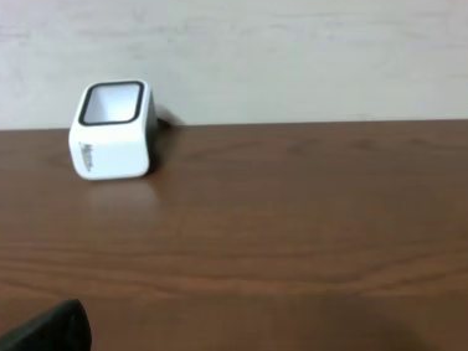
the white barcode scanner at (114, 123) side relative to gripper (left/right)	left
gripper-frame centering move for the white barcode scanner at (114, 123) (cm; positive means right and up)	(-19.8, -5.8)
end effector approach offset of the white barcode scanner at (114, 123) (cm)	38.1
